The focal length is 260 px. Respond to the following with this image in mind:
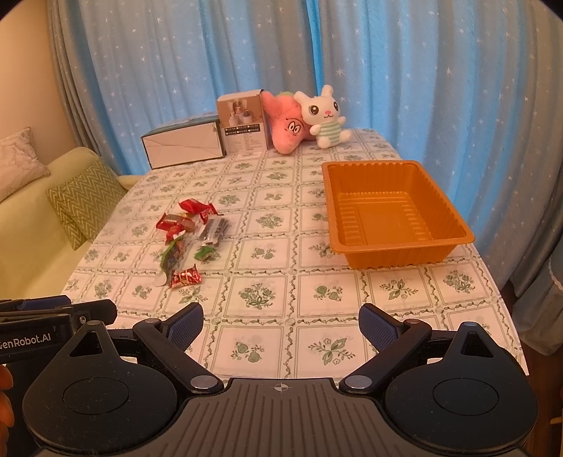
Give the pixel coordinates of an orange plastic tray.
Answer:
(338,211)

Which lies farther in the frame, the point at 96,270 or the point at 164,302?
the point at 96,270

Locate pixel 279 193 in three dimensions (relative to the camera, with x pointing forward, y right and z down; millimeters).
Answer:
(580, 0, -112)

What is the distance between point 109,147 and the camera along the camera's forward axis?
4.340ft

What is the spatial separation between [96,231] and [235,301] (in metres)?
1.20

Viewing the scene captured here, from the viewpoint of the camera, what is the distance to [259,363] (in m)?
0.29

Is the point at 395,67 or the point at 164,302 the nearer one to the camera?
the point at 164,302

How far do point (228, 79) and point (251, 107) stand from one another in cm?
41.6

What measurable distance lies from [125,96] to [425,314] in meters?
1.60

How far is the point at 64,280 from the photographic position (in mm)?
959

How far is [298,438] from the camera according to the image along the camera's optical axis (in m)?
0.04

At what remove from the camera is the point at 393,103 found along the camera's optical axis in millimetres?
824

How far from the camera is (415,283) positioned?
34.7 cm

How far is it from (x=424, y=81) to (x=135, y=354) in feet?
3.50

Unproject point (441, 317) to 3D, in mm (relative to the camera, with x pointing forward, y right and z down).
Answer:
(295, 215, 98)

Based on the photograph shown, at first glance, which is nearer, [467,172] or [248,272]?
[248,272]

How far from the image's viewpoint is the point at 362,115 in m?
0.86

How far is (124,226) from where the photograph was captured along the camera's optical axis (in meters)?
0.57

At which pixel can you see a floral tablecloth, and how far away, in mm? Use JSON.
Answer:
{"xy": [260, 295], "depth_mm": 374}
